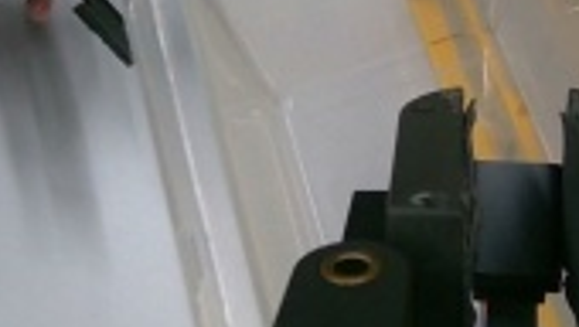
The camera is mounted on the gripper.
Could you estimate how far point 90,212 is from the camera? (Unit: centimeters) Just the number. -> 44.7
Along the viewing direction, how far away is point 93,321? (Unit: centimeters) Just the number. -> 42.7
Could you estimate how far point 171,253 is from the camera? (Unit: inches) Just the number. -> 17.0
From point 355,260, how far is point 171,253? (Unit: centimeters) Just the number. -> 36.6
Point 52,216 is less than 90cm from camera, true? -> Yes
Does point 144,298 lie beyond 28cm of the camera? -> Yes
